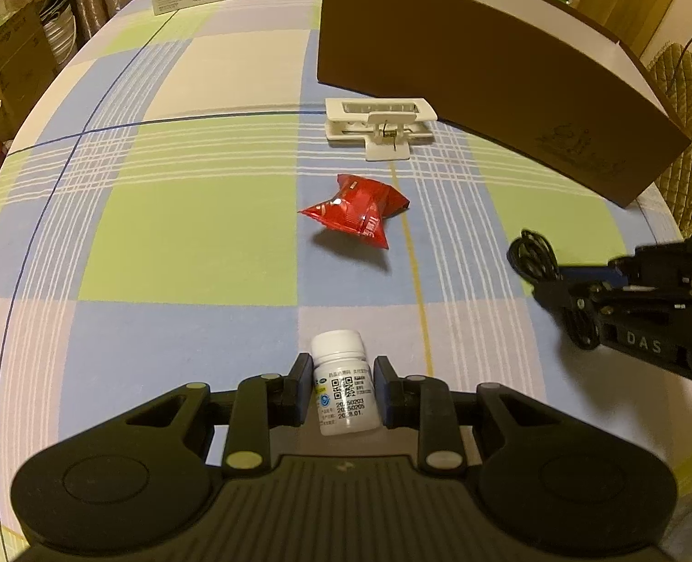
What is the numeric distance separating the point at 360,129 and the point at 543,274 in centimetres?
16.5

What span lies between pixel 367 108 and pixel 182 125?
0.154m

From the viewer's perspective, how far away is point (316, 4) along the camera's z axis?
14.73 inches

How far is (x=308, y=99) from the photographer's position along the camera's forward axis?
10.56 inches

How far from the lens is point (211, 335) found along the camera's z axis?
0.572ft

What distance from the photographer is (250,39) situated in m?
0.314

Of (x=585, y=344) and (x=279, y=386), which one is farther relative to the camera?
(x=585, y=344)

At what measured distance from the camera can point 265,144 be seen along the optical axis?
0.241m

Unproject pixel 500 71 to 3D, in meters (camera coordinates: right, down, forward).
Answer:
(0.120, -0.163, 0.210)

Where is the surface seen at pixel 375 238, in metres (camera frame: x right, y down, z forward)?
(0.016, -0.022, 0.179)

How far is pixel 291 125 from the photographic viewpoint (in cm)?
25.2

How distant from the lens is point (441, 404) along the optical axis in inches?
3.33

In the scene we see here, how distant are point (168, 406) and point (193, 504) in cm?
4.5

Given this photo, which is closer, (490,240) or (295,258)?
(295,258)

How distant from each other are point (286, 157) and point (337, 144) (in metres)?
0.041

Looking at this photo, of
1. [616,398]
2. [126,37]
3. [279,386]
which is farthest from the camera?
[126,37]

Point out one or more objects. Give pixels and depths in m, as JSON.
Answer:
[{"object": "red snack packet", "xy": [354, 209], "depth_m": 0.180}, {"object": "white pill bottle", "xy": [343, 387], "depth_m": 0.139}, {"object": "white clip", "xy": [377, 124], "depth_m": 0.229}]

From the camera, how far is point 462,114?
0.856ft
